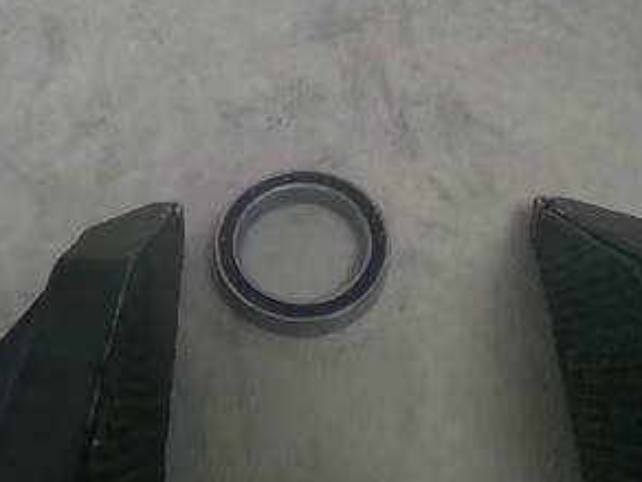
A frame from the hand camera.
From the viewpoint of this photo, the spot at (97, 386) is 7 cm away.
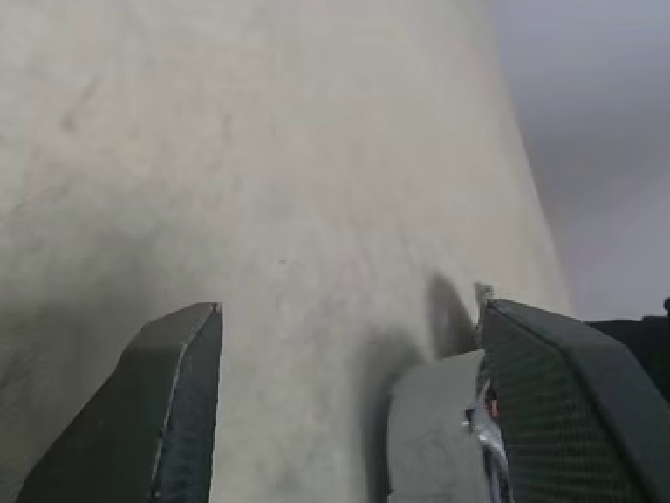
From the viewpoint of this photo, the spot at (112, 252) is 11 cm away.
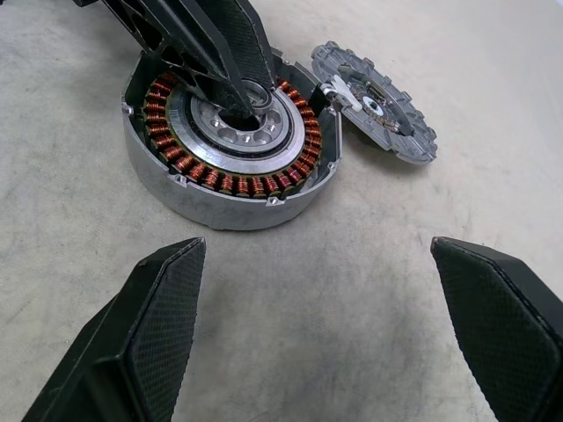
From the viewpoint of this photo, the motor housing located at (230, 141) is 13 cm away.
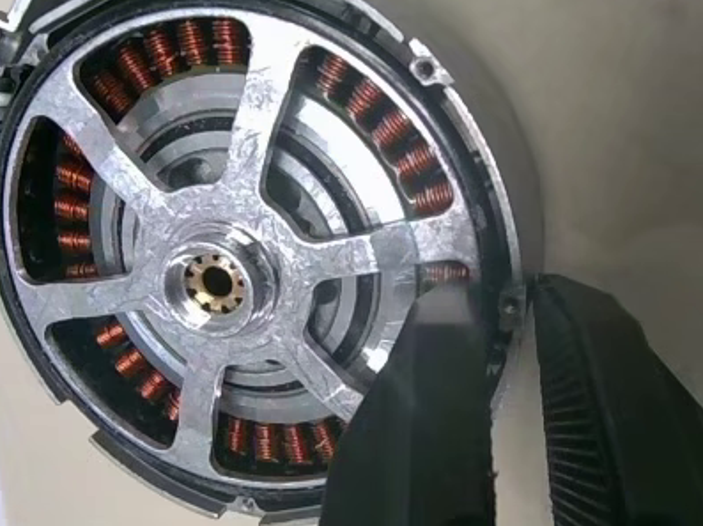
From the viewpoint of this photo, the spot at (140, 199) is 11 cm away.
